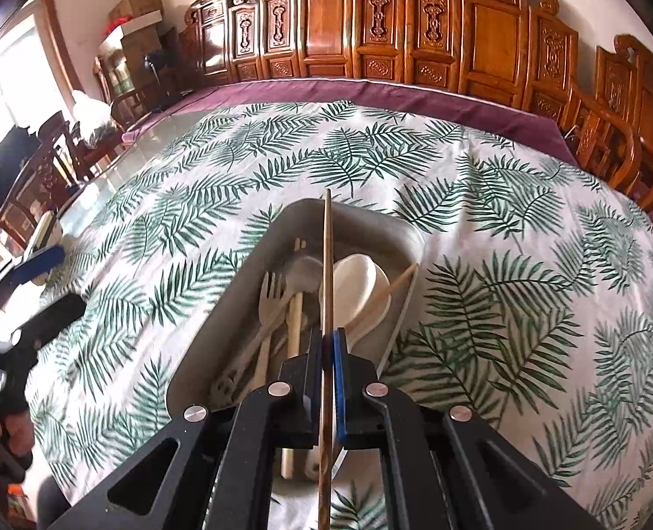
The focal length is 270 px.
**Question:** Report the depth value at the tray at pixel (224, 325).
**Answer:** 0.188 meters

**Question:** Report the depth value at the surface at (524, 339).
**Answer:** 0.184 meters

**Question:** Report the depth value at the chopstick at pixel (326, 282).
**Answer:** 0.144 meters

